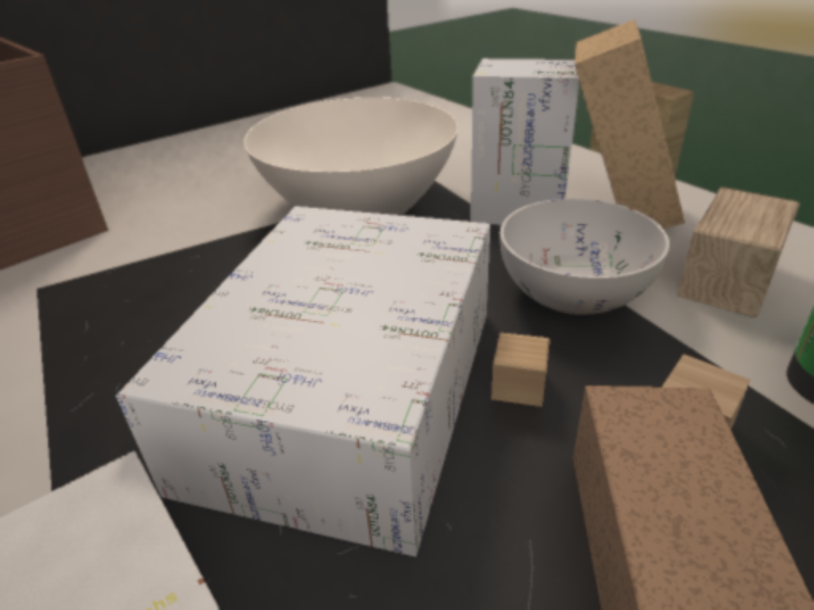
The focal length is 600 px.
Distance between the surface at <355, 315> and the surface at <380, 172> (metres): 0.169
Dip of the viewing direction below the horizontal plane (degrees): 35
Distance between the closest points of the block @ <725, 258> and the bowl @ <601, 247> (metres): 0.013
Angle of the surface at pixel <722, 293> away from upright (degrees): 0
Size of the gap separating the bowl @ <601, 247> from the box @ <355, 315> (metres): 0.015
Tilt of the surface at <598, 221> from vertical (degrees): 14
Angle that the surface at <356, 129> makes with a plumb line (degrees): 29
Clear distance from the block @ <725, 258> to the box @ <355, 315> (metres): 0.124
